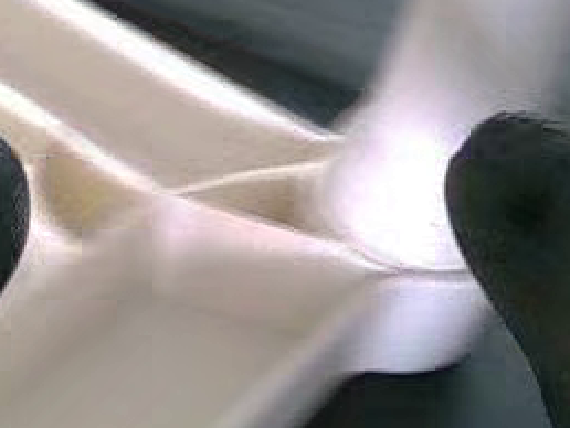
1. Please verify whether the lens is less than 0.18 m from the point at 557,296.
yes
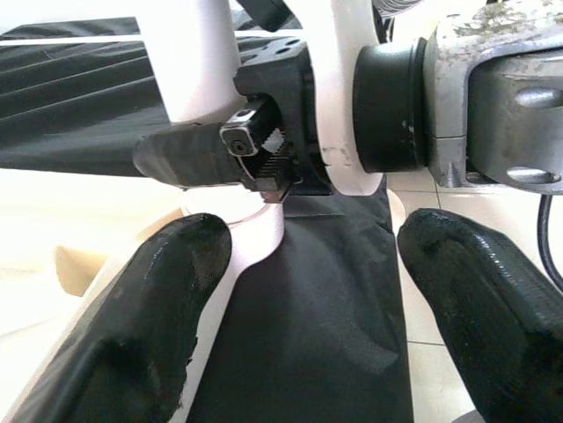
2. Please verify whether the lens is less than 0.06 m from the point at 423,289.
no
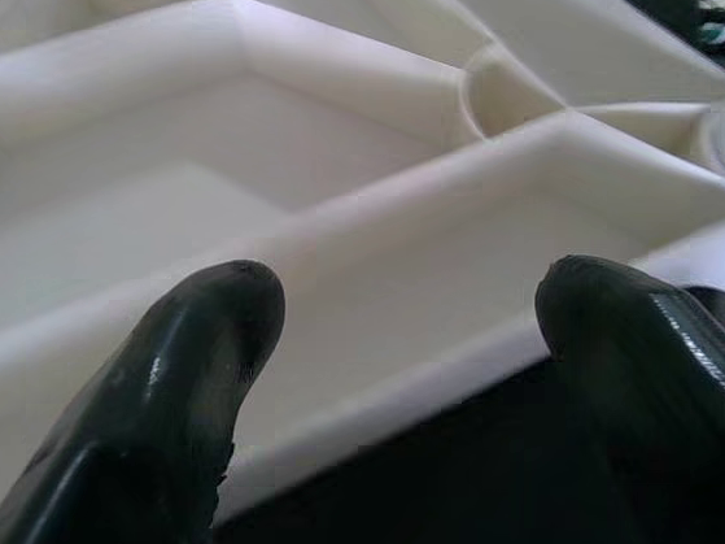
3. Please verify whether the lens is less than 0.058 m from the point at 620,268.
no
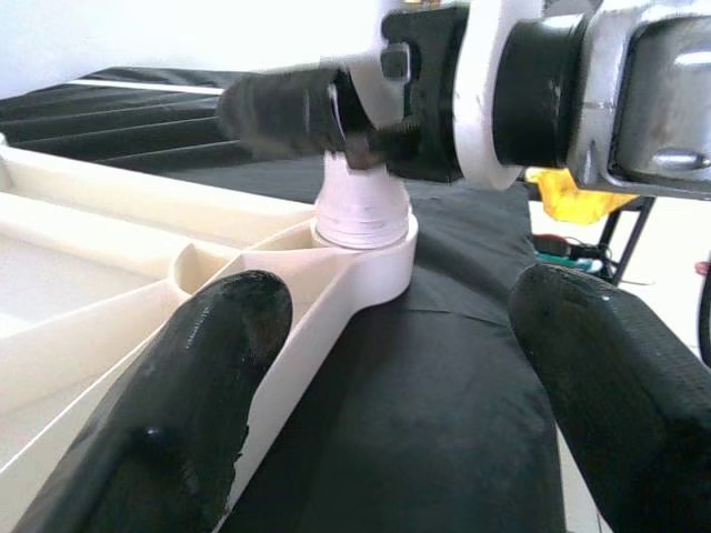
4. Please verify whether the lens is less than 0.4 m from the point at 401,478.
yes
